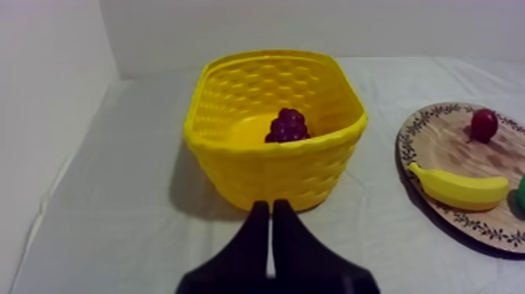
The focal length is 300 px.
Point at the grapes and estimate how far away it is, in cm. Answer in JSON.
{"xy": [287, 125], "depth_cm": 38.1}
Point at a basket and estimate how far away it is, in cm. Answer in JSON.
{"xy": [274, 168], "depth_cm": 28.5}
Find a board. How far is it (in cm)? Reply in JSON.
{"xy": [437, 133], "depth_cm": 43.3}
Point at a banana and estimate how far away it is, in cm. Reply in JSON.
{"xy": [457, 188], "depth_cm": 29.7}
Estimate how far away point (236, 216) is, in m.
0.35
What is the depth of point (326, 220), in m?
0.34
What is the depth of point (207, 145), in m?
0.28
